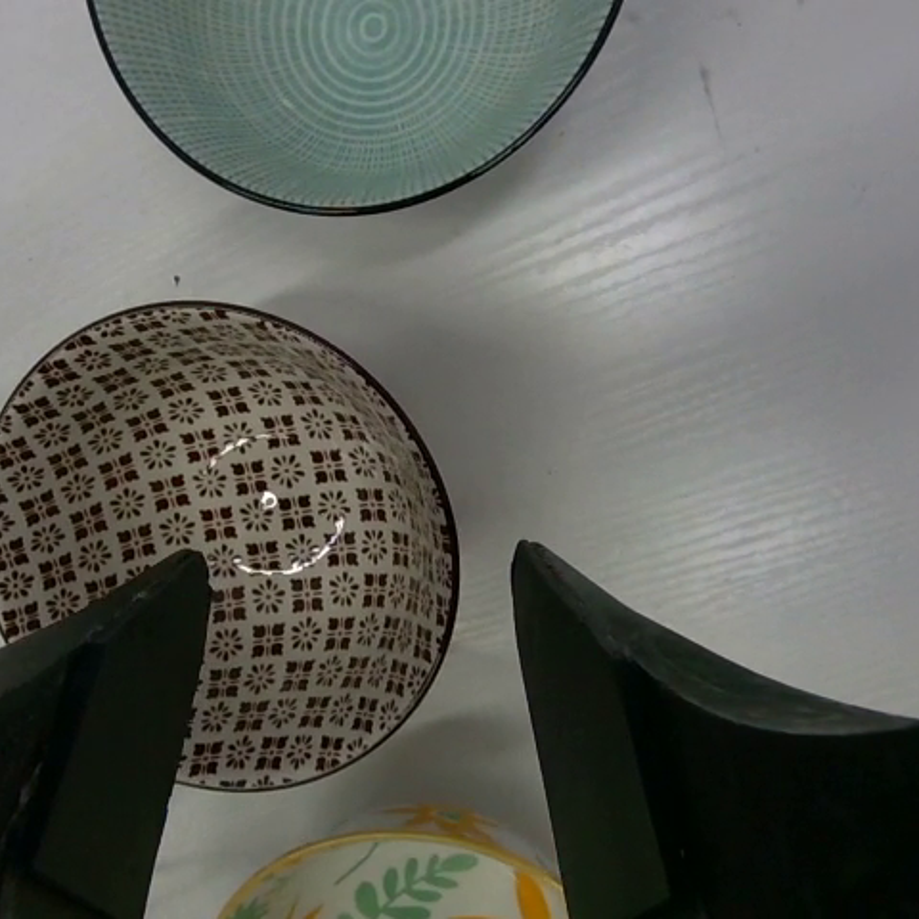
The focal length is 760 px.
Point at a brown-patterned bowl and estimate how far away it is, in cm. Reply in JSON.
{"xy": [221, 519], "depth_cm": 22.4}
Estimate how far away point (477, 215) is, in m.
0.204
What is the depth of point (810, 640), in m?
0.209
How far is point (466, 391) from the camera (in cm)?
21.3
